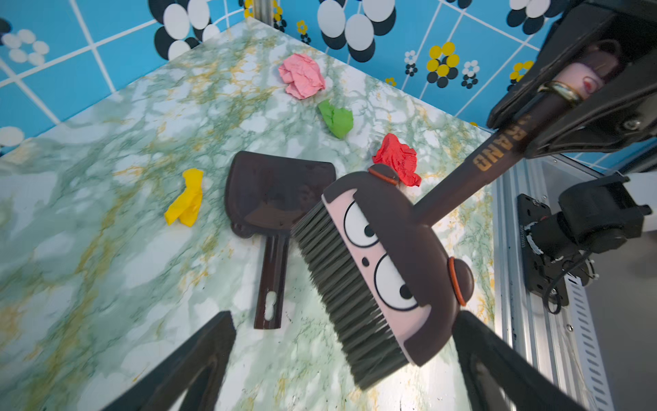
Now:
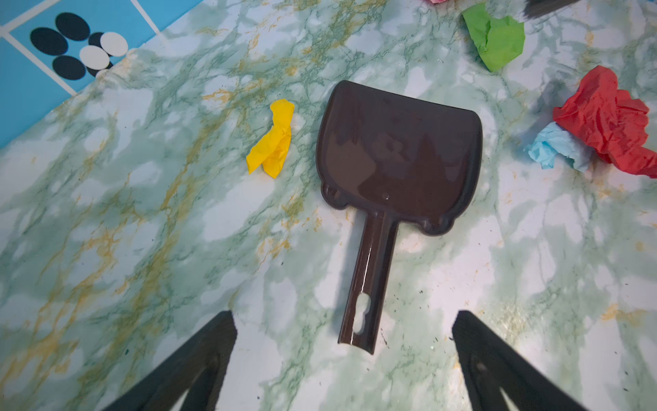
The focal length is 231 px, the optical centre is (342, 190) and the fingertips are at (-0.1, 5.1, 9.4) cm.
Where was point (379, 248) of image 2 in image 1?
[277, 259]
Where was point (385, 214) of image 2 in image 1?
[279, 235]
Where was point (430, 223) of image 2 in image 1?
[311, 234]
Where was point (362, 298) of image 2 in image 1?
[270, 295]
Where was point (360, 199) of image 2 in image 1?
[261, 228]
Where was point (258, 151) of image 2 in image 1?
[175, 208]
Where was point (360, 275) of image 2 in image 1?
[265, 280]
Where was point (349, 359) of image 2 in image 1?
[265, 340]
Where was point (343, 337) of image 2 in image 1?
[257, 326]
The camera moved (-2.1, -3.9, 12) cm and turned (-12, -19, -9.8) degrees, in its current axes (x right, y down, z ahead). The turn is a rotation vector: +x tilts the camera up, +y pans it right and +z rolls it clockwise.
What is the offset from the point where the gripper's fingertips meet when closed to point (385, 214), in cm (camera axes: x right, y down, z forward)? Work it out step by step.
Match in image 1: (279, 235)
Lens distortion: small, but non-square pixels can throw off triangulation
Depth by eye ≈ 21.9 cm
Right of the camera ≈ 4.1 cm
Down from the camera ≈ 2.1 cm
Offset = (right, down, depth) − fingertips = (4.1, 2.1, 21.9) − (-0.1, 5.1, 9.4) = (4.2, -3.0, 12.5) cm
Would the fingertips close on that exact spot? no
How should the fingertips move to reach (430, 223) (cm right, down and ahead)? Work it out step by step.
Match in image 1: (311, 234)
Lens distortion: small
Corrected for the turn = (311, 234) rotated by (12, 19, 9.8) degrees = (385, 186)
Shift in x = 385 − 430 = -45 px
Pixels from centre = 385 − 342 = 43 px
Depth = (focal length × move right − pixels from centre × move ahead) ÷ shift = (231 × (-2.1) − 43 × 12) ÷ (-45) = (-485.1 − 516) ÷ (-45) = -1001.1 ÷ (-45) = 22.2 cm
Right of the camera ≈ 8.4 cm
Down from the camera ≈ 2.9 cm
Offset = (right, down, depth) − fingertips = (8.4, 2.9, 22.2) − (-0.1, 5.1, 9.4) = (8.5, -2.2, 12.8) cm
Would the fingertips close on that exact spot? no
